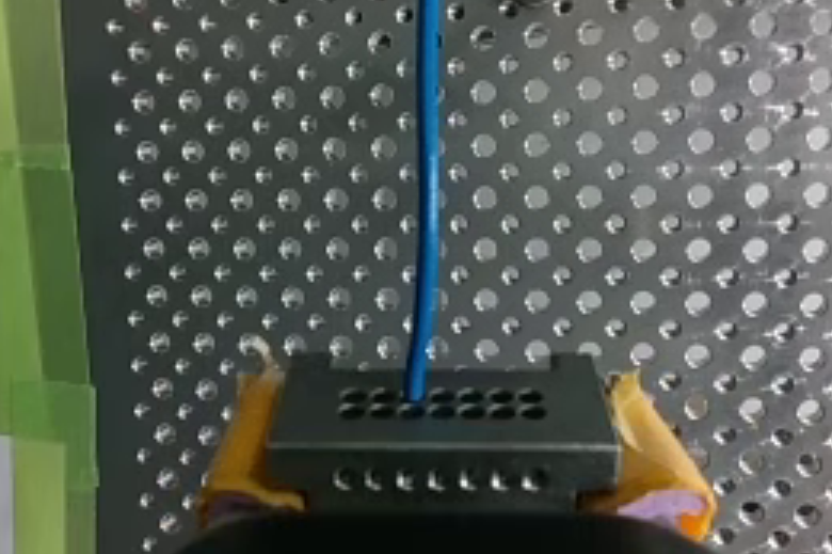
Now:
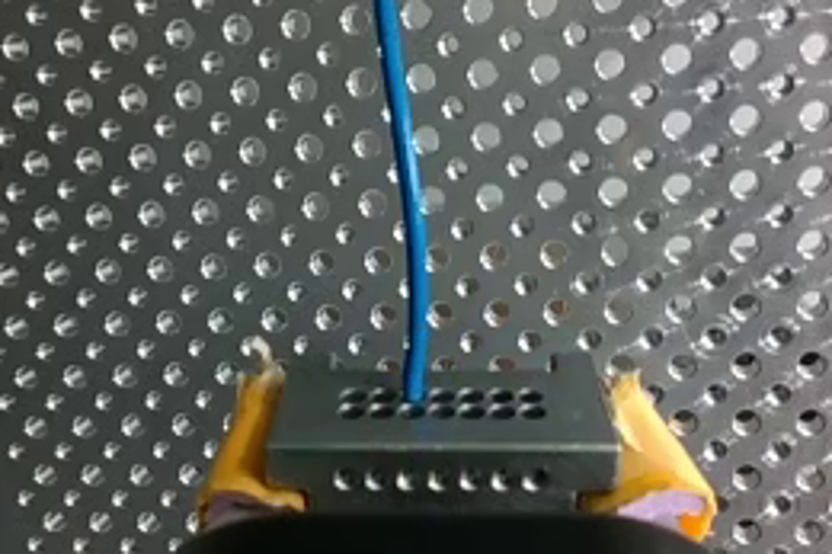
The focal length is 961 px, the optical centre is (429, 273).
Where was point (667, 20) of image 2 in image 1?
[747, 327]
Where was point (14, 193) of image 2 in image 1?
[183, 412]
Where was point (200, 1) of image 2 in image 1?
[359, 274]
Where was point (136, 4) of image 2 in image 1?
[306, 273]
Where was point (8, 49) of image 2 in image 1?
[194, 297]
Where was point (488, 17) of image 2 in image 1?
[597, 309]
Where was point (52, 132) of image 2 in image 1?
[223, 366]
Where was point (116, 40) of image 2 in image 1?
[286, 298]
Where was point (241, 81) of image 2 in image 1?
[387, 340]
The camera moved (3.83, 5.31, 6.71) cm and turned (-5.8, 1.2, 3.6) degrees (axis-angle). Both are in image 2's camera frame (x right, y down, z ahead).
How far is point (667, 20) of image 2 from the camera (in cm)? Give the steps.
Match in image 1: (747, 327)
Lens distortion: small
Corrected for the turn = (747, 327) rotated by (5.8, -1.2, -3.6) degrees = (725, 210)
Parallax in y = 210 - 20 = 190 px
Pixels from centre = 210 - 273 = -63 px
Depth = (focal length × move down - pixels from centre × move ahead) / parallax = (961 × 5.31 - (-63) × 6.71) / 190 = (5102.91 - (-422.73)) / 190 = 5525.64 / 190 = 29.1 cm
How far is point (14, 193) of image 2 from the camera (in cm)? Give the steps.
Match in image 1: (183, 412)
Lens distortion: small
Corrected for the turn = (183, 412) rotated by (5.8, -1.2, -3.6) degrees = (170, 330)
Parallax in x = 170 - 14 = 156 px
Pixels from centre = 170 - 429 = -259 px
Depth = (focal length × move right - pixels from centre × move ahead) / parallax = (961 × 3.83 - (-259) × 6.71) / 156 = (3680.63 - (-1737.89)) / 156 = 5418.52 / 156 = 34.7 cm
